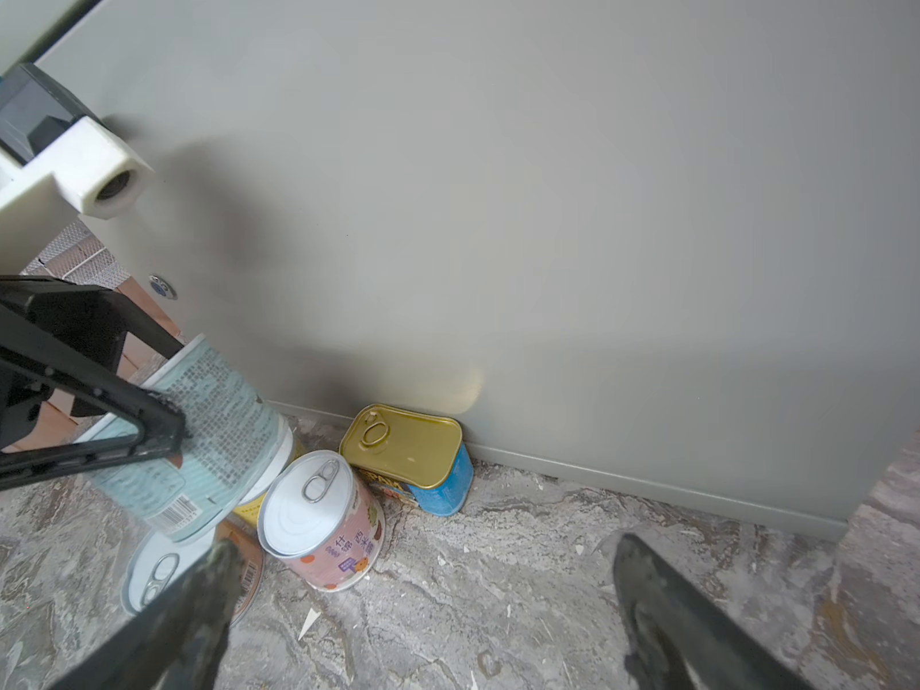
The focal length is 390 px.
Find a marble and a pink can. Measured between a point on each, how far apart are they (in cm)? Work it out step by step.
Marble: at (482, 605), depth ≈ 24.9 cm
Pink can: at (321, 518), depth ≈ 26.3 cm
Gap across the image ≈ 11.7 cm
Depth gap = 26.3 − 24.9 = 1.4 cm
Total distance = √(gap across the image² + depth gap²) = √(11.7² + 1.4²) = 11.8 cm
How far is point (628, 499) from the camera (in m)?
0.264
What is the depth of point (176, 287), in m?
0.344
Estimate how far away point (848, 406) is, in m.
0.158
